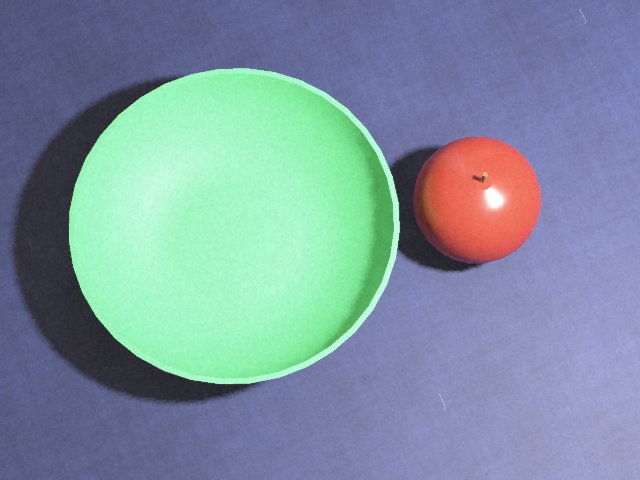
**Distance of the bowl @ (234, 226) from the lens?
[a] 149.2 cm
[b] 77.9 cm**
[b] 77.9 cm

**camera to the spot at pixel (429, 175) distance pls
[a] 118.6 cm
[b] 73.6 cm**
[b] 73.6 cm

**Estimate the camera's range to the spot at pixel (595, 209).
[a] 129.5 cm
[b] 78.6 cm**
[b] 78.6 cm

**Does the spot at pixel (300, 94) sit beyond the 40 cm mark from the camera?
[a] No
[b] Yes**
[b] Yes

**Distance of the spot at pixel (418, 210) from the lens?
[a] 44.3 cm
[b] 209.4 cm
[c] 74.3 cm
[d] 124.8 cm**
[c] 74.3 cm

